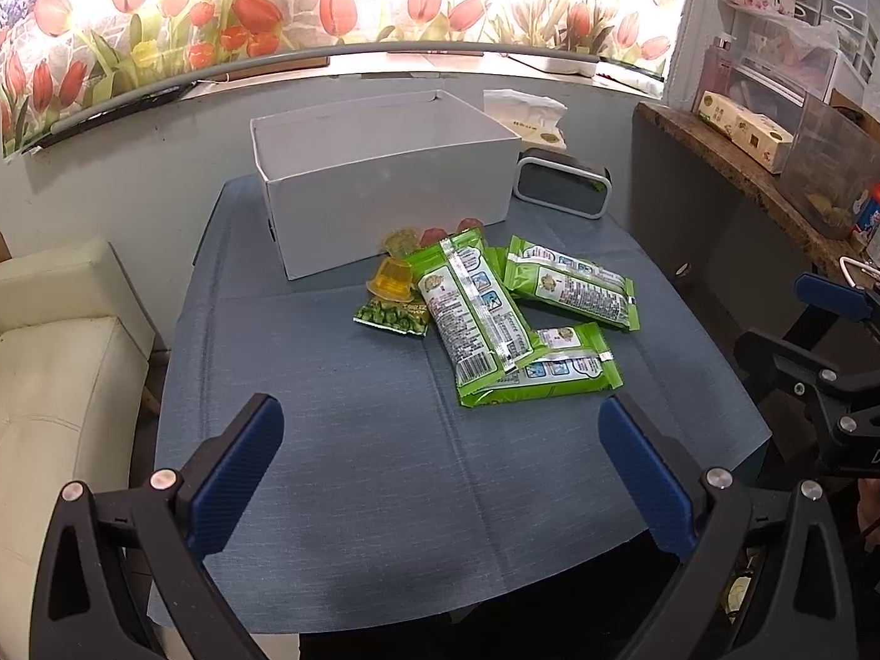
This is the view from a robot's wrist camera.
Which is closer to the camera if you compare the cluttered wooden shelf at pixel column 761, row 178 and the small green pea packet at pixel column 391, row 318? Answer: small green pea packet
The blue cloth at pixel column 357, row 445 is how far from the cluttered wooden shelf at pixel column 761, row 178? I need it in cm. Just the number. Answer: 75.1
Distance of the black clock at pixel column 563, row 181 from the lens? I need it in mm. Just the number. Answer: 498
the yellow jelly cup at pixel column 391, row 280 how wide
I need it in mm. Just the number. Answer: 40
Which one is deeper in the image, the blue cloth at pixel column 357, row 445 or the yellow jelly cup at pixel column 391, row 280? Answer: yellow jelly cup
